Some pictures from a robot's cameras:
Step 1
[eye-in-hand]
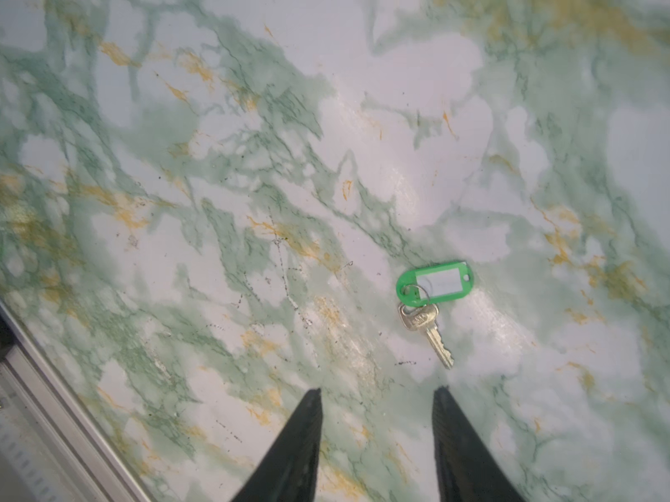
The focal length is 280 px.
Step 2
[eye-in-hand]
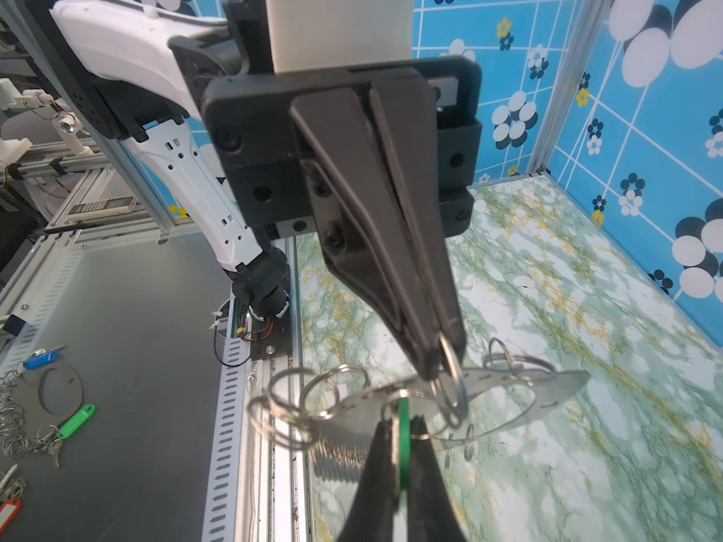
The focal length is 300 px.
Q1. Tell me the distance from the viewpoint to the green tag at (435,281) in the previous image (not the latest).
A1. I'd say 172 mm.

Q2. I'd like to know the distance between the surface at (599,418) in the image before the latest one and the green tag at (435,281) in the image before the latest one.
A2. Best guess: 129 mm.

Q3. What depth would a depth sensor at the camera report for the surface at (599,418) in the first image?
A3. Its depth is about 155 mm.

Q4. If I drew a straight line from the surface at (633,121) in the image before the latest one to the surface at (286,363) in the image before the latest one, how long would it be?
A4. Around 259 mm.

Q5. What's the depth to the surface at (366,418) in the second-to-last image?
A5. That's 209 mm.

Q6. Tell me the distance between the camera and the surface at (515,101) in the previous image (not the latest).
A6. It's 143 mm away.

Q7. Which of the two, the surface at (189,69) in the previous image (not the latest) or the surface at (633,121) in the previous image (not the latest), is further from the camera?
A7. The surface at (189,69) in the previous image (not the latest) is further.

